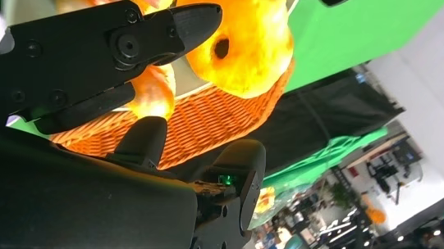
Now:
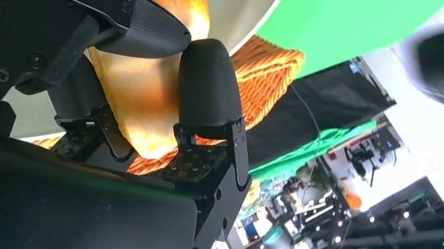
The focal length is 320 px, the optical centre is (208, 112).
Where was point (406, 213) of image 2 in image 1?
[437, 231]
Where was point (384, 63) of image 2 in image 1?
[398, 75]
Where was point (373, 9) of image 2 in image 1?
[362, 20]
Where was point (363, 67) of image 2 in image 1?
[371, 77]
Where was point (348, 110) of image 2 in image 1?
[357, 118]
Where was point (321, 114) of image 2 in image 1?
[330, 123]
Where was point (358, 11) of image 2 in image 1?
[348, 22]
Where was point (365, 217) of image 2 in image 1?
[393, 236]
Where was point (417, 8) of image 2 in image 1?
[407, 18]
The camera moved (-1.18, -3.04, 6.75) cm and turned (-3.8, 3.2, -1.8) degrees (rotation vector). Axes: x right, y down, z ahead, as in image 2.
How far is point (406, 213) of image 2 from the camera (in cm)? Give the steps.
In image 1: (437, 231)
Lens distortion: small
With the camera's turn undone = (437, 231) rotated by (3.8, -3.2, 1.8) degrees = (403, 210)
Parallax in x = 403 − 406 = -3 px, too small to triangulate
Depth by eye ≈ 494.2 cm
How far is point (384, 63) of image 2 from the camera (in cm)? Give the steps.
In image 1: (398, 75)
Lens distortion: small
With the camera's turn undone = (398, 75) rotated by (3.8, -3.2, 1.8) degrees = (378, 60)
Parallax in x = 378 − 384 = -6 px, too small to triangulate
Depth by eye ≈ 251.5 cm
